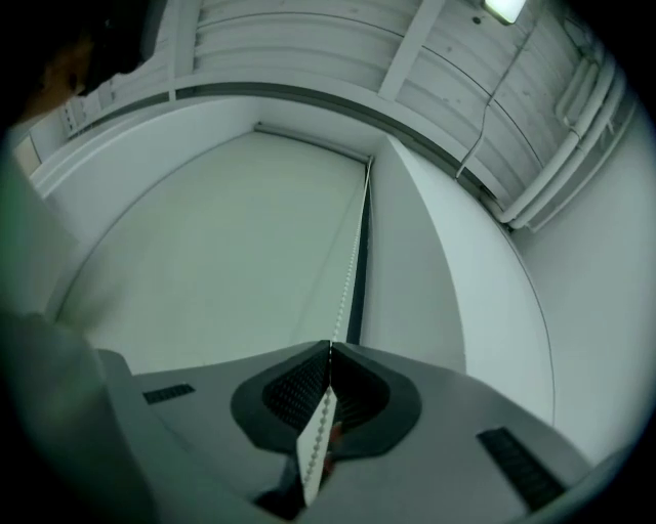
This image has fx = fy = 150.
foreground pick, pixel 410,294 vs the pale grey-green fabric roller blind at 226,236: pixel 410,294
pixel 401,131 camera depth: 34 inches
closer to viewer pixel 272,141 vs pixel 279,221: pixel 279,221
